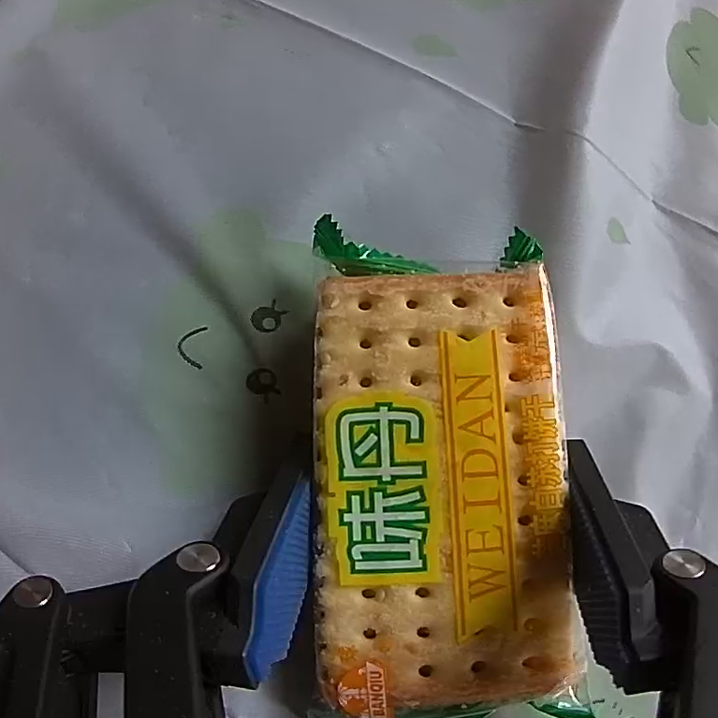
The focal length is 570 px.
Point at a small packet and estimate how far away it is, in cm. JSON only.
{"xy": [445, 613], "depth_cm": 10.1}
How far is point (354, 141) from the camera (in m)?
0.221
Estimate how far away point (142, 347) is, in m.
0.169
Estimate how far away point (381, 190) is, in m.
0.216
